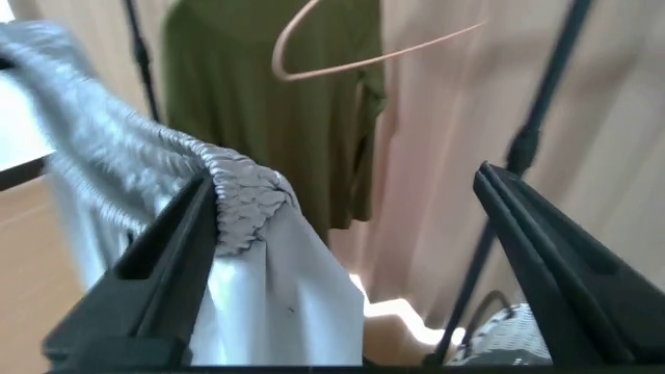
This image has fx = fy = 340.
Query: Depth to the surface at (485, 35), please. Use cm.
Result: 57.0
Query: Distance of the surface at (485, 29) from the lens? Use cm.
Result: 56.5
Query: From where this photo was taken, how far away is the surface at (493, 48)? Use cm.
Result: 57.6
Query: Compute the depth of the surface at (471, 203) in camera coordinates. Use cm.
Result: 75.9
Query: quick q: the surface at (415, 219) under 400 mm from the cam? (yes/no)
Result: no
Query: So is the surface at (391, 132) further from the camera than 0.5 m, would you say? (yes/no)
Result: yes
